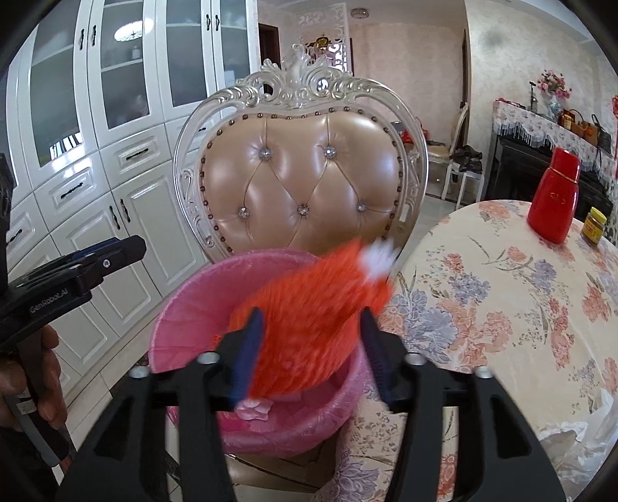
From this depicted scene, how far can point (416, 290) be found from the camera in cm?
30.4

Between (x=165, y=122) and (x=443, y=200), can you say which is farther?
(x=443, y=200)

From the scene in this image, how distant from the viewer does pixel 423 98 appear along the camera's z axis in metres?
2.79

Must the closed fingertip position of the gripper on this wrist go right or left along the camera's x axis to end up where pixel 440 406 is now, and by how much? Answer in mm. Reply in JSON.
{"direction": "right", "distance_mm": 36}

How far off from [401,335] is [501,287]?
20.6 cm

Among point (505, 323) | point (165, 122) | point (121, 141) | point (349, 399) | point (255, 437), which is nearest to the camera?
point (255, 437)

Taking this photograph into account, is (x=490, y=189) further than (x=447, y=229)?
Yes

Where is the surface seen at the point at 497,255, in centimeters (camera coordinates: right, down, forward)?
(34.9, 0.1, 34.6)

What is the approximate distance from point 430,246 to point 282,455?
1.240 feet

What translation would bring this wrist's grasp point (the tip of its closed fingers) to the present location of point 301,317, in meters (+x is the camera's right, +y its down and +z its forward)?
(-0.007, -0.001, 0.002)

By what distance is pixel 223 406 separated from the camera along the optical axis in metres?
0.06

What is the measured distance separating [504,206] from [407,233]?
1.127ft

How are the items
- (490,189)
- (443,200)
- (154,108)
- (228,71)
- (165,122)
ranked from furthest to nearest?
(443,200), (490,189), (228,71), (165,122), (154,108)

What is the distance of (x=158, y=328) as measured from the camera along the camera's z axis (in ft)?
0.74

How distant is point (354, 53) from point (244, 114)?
4.01m

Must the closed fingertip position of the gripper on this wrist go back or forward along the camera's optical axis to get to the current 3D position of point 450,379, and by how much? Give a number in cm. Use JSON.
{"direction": "back", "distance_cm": 6.3}

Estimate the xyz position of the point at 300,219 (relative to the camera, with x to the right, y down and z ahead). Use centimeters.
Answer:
(-2.1, -7.3, 47.5)

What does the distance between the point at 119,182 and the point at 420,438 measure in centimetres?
127.5

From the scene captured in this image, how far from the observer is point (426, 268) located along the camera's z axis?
33.6 cm

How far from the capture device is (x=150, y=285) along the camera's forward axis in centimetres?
112.6

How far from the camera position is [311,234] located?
0.49 meters

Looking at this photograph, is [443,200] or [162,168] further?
[443,200]

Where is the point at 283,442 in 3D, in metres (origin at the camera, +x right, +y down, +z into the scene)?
(-0.021, 0.140, 0.137)

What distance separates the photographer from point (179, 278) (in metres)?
1.30

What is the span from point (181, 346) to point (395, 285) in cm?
29.9

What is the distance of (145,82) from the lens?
70.7 cm

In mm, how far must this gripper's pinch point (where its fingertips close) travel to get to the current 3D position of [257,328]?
36
